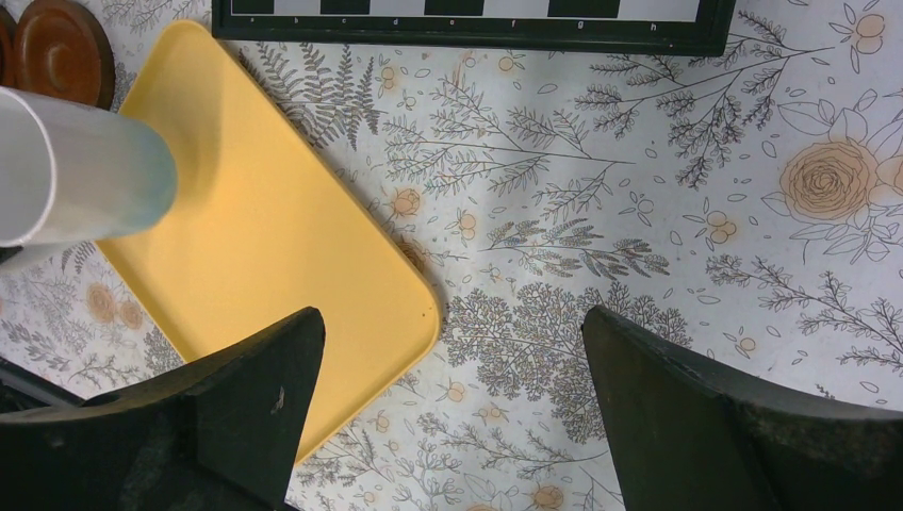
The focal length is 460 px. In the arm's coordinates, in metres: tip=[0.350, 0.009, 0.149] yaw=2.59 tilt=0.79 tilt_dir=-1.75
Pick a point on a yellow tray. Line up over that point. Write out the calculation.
Yellow tray: at (264, 247)
Spot straight below the gripper: (536, 256)
Error right in the picture ≈ -0.209 m
Error up in the picture ≈ -0.003 m
Picture right, in the arm's axes = (cos(yaw), sin(yaw)) = (cos(2.59), sin(2.59)) = (-0.852, 0.524)
Picture up, in the arm's axes = (-sin(yaw), cos(yaw)) = (-0.524, -0.852)
Move = error right * picture right + error up * picture up = -0.209 * (-0.852, 0.524) + (-0.003) * (-0.524, -0.852) = (0.180, -0.107) m
Target = tip + move = (0.350, 0.009) + (0.180, -0.107) = (0.530, -0.098) m
Length of the move = sqrt(0.180^2 + (-0.107)^2) = 0.209 m
Lined up to begin with (within 0.02 m)? 0.209 >= 0.02, so no
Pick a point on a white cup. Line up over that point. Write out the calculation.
White cup: at (85, 160)
Spot straight below the gripper: (536, 256)
Error right in the picture ≈ -0.240 m
Error up in the picture ≈ 0.059 m
Picture right, in the arm's axes = (cos(yaw), sin(yaw)) = (cos(2.59), sin(2.59)) = (-0.852, 0.524)
Picture up, in the arm's axes = (-sin(yaw), cos(yaw)) = (-0.524, -0.852)
Move = error right * picture right + error up * picture up = -0.240 * (-0.852, 0.524) + 0.059 * (-0.524, -0.852) = (0.174, -0.176) m
Target = tip + move = (0.350, 0.009) + (0.174, -0.176) = (0.524, -0.167) m
Length of the move = sqrt(0.174^2 + (-0.176)^2) = 0.247 m
Lined up to begin with (within 0.02 m)? 0.247 >= 0.02, so no
